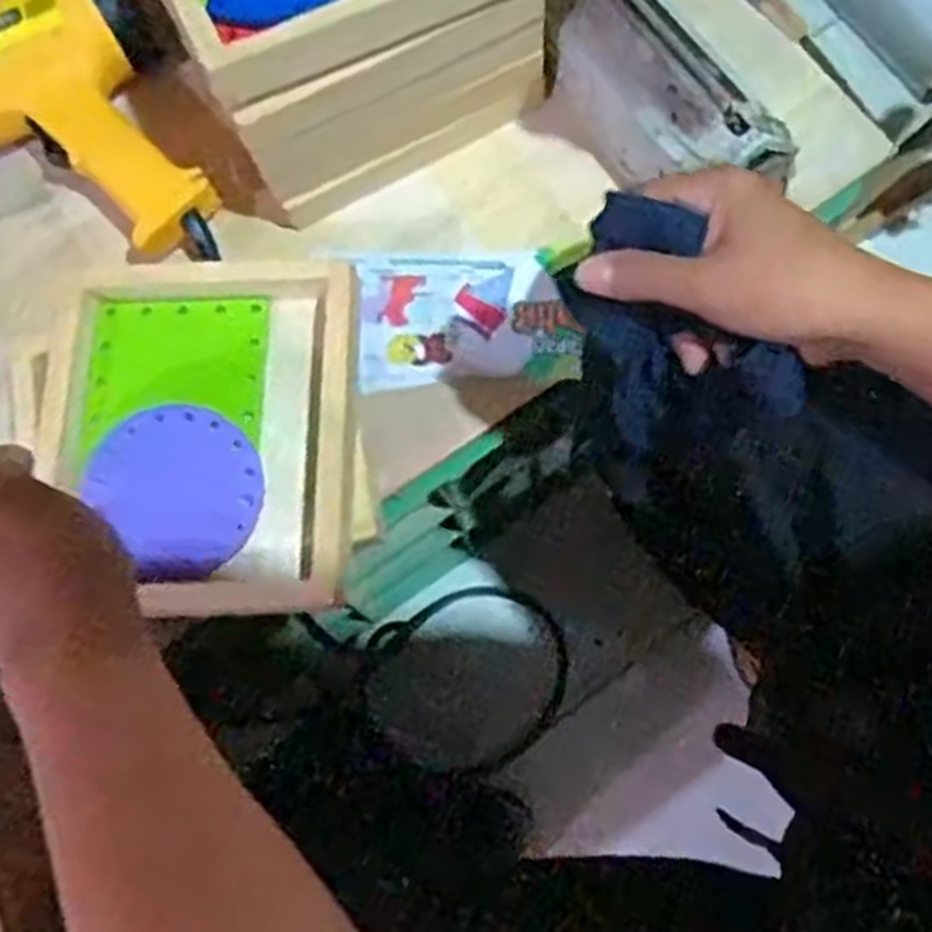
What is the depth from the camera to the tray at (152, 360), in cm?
52.8
